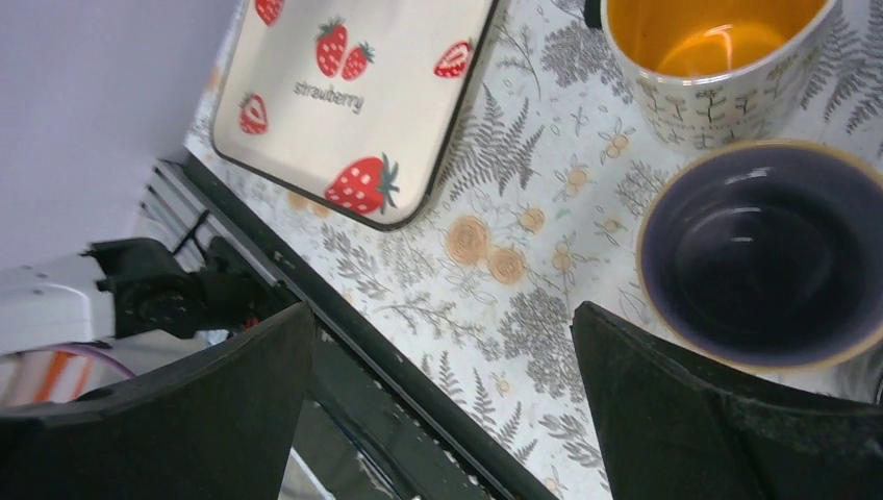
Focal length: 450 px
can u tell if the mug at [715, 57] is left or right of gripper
Right
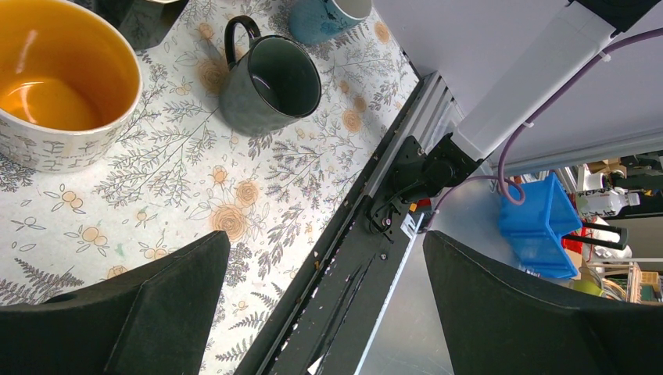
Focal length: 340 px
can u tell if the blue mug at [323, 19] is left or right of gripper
Left
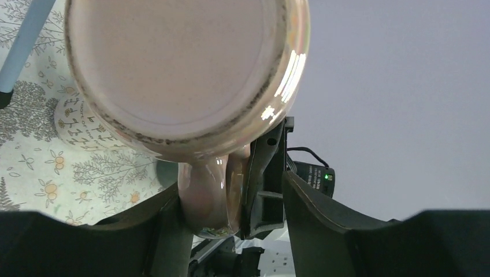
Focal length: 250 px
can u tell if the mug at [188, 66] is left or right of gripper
Left
